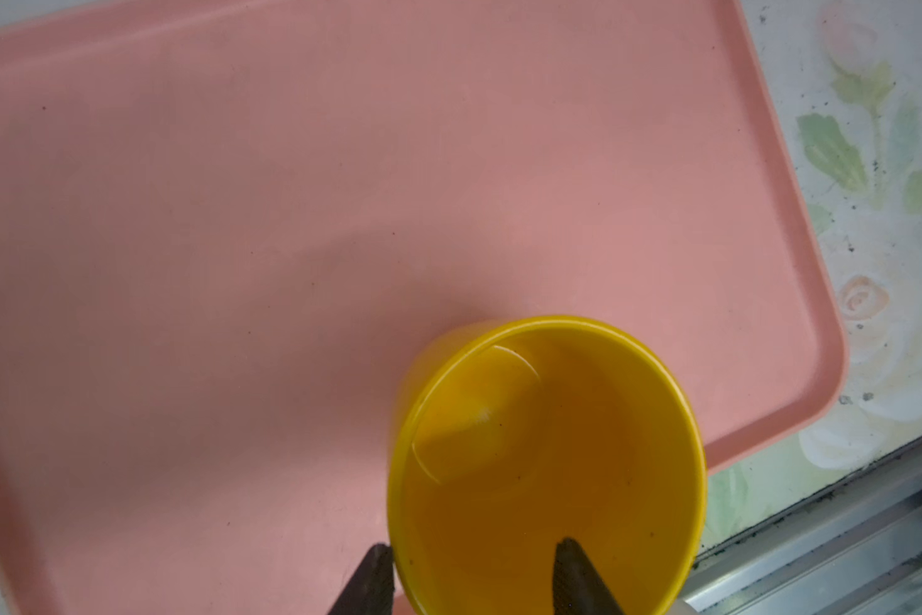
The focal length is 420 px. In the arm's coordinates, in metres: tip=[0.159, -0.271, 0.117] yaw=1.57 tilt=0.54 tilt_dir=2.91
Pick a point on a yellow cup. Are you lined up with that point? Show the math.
Yellow cup: at (518, 441)
Going straight down, the gripper lands at: (442, 465)
Gap right in the image ~ 0.035 m
Gap up in the image ~ 0.009 m
Image right, in the arm's axes = (cos(yaw), sin(yaw)) = (cos(1.57), sin(1.57)) = (0.001, 1.000)
Image up, in the arm's axes = (-sin(yaw), cos(yaw)) = (-1.000, 0.001)
Move = gap right * image right + gap up * image up = 0.035 * (0.001, 1.000) + 0.009 * (-1.000, 0.001) = (-0.009, 0.035) m
Goal = tip + move = (0.159, -0.271) + (-0.009, 0.035) = (0.150, -0.236) m
Distance to move = sqrt((-0.009)**2 + 0.035**2) = 0.036 m
Lined up (within 0.02 m)? 0.036 >= 0.02, so no
